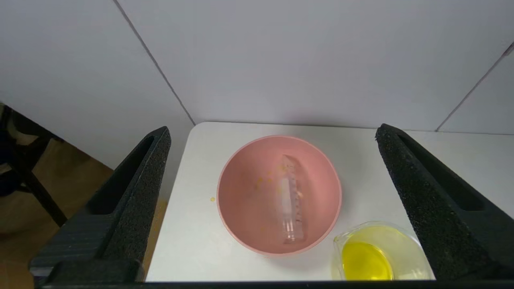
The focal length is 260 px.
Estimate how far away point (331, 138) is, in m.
0.422
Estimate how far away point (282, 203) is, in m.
0.369
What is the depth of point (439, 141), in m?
0.395
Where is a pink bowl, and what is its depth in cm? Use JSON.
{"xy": [247, 184], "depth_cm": 37.5}
